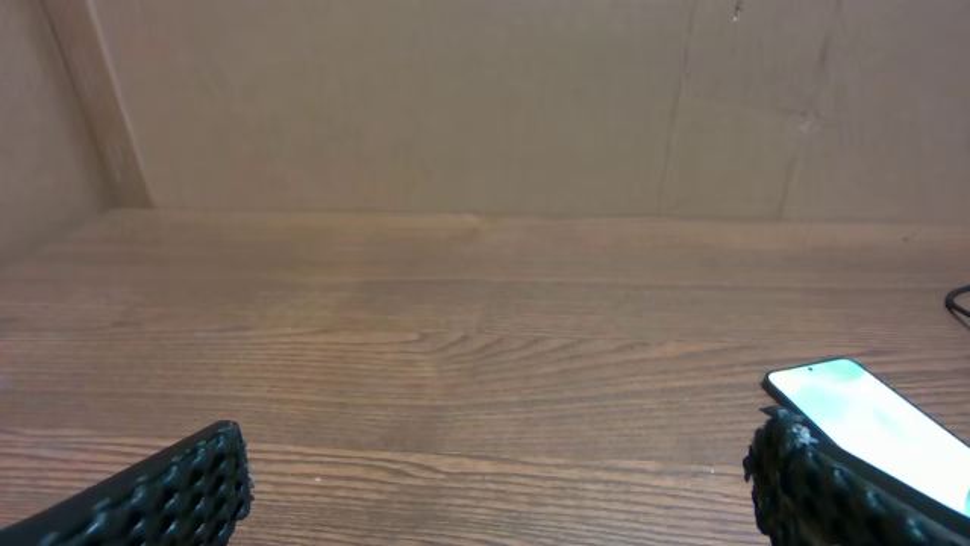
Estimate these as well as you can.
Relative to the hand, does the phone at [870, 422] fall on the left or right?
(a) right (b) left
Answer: a
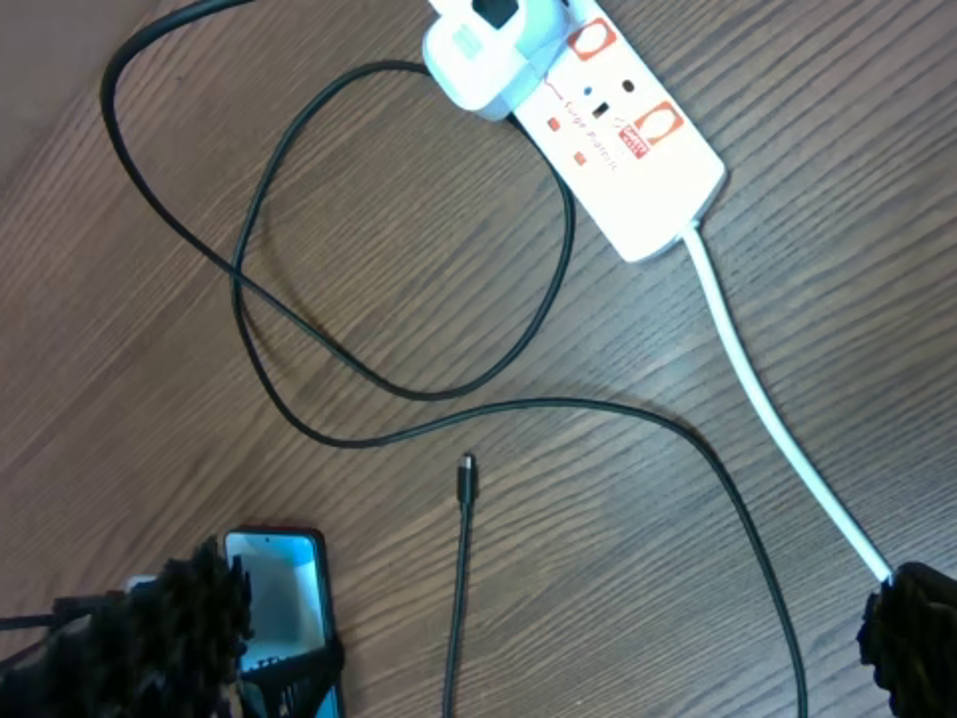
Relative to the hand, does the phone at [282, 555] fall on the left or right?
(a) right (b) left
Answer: b
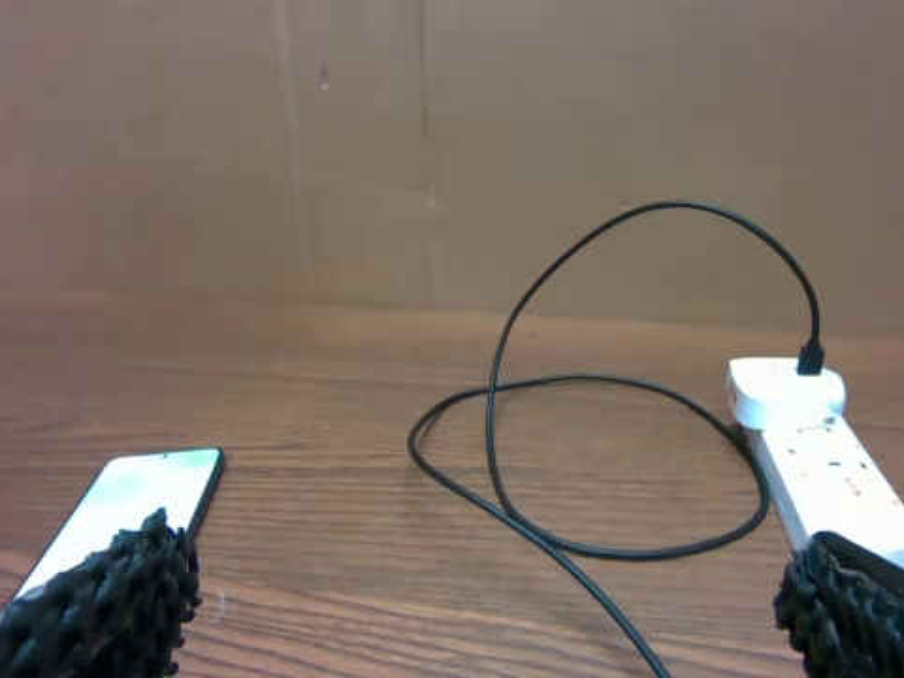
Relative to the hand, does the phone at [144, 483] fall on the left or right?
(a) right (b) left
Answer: b
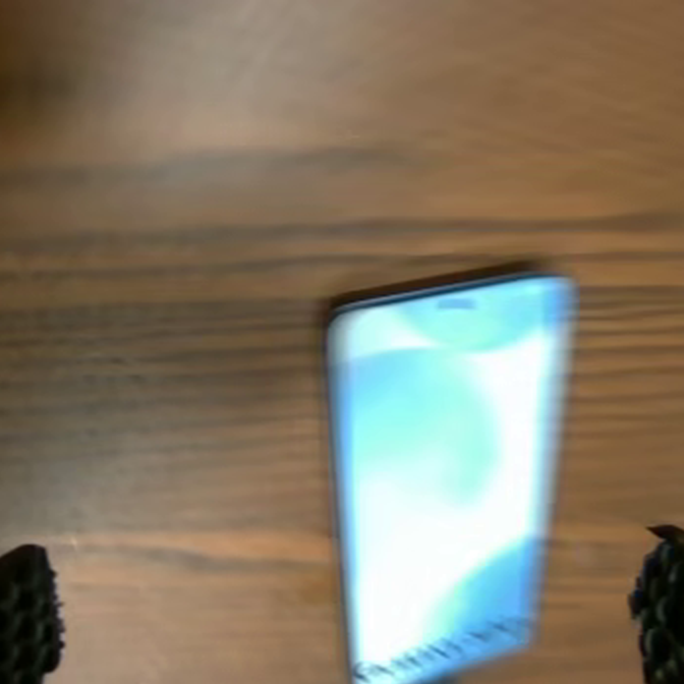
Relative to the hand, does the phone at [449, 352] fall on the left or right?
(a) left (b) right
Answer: b
